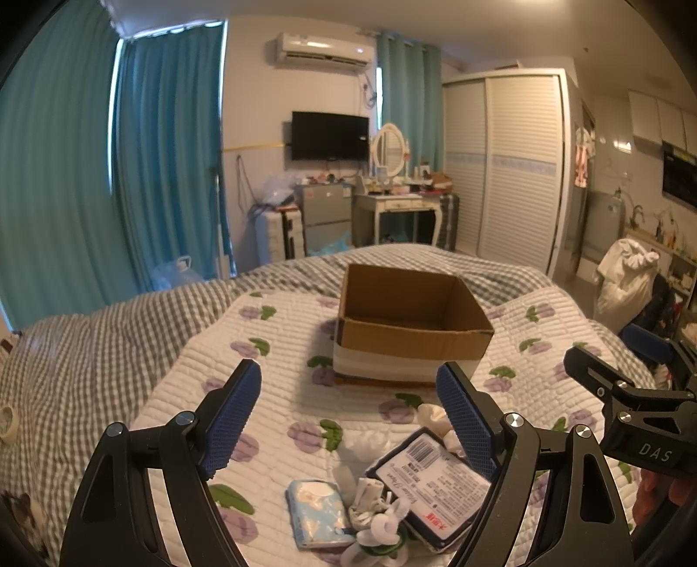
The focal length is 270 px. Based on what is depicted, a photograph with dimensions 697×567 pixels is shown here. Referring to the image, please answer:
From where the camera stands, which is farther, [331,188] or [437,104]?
[437,104]

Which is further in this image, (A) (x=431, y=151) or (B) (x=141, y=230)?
(A) (x=431, y=151)

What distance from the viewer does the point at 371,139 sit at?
7.212ft

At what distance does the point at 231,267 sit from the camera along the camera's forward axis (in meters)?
2.135

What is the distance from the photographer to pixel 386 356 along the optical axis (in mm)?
336

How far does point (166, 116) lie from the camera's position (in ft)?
4.593

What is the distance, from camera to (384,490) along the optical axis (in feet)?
0.649

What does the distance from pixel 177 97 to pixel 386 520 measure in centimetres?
247.5

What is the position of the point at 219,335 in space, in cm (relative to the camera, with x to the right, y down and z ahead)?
(-20.9, 7.1, 41.0)

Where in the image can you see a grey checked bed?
[87,348]

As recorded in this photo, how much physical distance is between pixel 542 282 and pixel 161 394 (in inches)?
29.82

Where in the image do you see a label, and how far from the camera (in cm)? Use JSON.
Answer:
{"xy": [431, 484], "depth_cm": 18.8}

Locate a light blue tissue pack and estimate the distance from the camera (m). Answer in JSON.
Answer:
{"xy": [316, 513], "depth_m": 0.182}

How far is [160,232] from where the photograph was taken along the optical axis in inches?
68.74

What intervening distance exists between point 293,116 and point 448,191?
1.578 metres

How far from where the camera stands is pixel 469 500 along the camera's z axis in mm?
162

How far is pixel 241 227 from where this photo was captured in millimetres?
2053

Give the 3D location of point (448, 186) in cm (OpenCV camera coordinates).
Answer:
(99.5, -103.2, 232.3)

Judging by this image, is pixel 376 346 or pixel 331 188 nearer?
pixel 376 346

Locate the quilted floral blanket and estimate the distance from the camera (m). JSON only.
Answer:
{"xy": [279, 392], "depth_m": 0.348}

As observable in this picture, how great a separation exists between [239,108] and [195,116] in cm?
36.0
